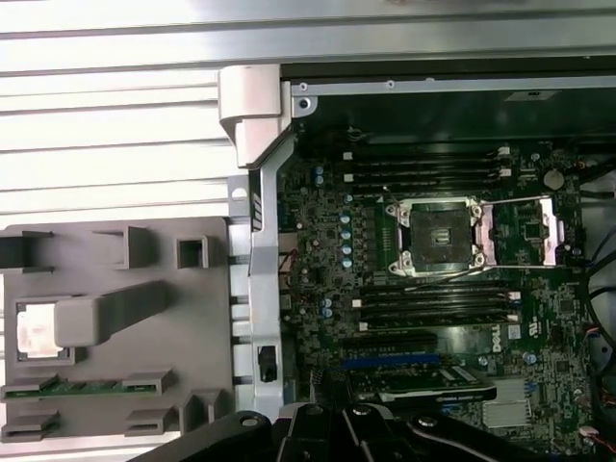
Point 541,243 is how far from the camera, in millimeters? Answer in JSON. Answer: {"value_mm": 367}
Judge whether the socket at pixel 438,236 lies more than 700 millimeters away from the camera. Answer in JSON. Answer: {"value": false}
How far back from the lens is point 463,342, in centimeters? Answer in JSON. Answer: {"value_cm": 36.2}
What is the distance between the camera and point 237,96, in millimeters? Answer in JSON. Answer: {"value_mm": 213}
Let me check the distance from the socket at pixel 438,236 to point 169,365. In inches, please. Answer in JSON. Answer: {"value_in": 11.3}
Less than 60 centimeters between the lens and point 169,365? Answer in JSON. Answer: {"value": true}
